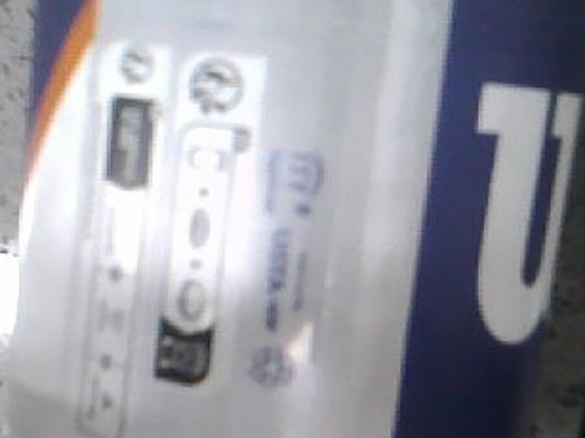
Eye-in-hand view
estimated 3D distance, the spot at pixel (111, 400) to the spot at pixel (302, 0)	2 in.
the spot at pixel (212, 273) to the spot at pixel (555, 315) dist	4 in.
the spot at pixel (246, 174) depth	4 in.
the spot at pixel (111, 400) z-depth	4 in.
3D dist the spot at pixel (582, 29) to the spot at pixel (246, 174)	2 in.
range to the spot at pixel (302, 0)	4 in.
